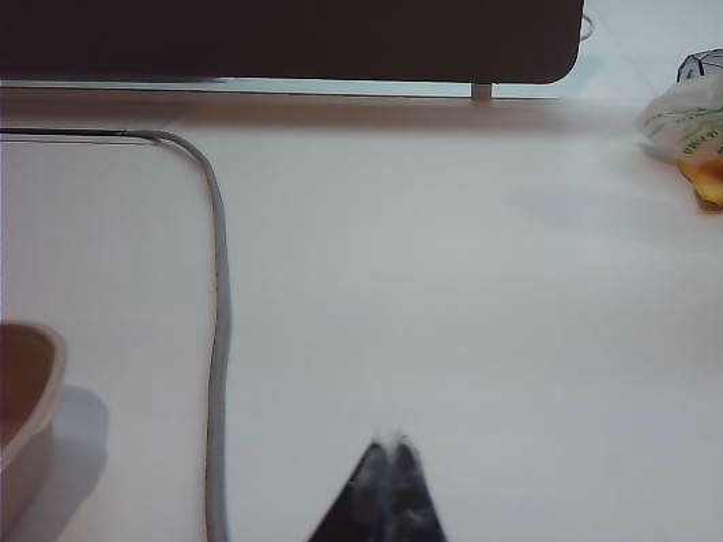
How far to the side of the end effector does the rounded beige container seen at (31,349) lie? left: 175 millimetres
Tell me how much farther the gripper must advance to line up with the rounded beige container. 136 millimetres
